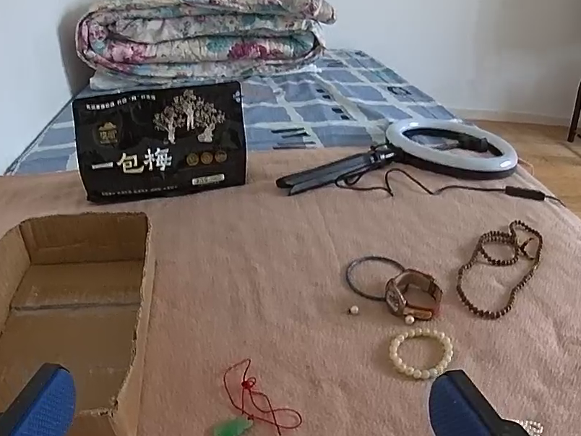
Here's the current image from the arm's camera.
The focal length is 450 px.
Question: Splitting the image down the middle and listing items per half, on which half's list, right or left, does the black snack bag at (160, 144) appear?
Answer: Left.

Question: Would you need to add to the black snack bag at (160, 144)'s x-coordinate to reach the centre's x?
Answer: Yes.

